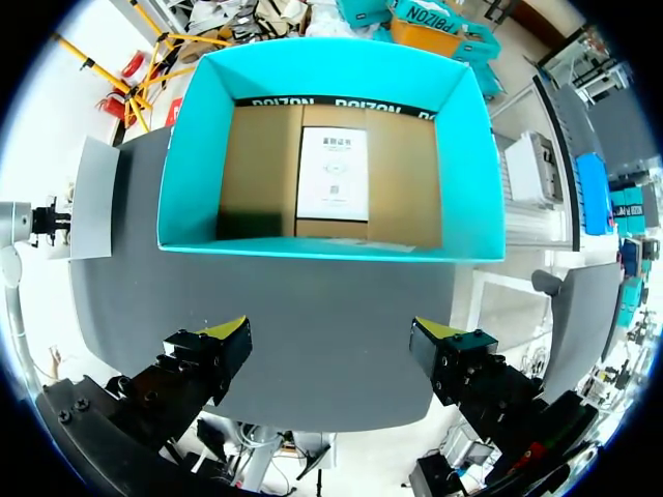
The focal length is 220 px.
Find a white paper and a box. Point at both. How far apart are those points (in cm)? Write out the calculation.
White paper: at (333, 192), depth ≈ 34.5 cm
Box: at (433, 90), depth ≈ 26.0 cm
Difference across the image ≈ 23.2 cm
Depth difference = 34.5 − 26.0 = 8.5 cm
Total distance = √(difference across the image² + depth difference²) = √(23.2² + 8.5²) = 24.7 cm
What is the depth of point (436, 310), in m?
0.351
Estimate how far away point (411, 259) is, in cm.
19.3
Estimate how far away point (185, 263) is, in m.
0.347
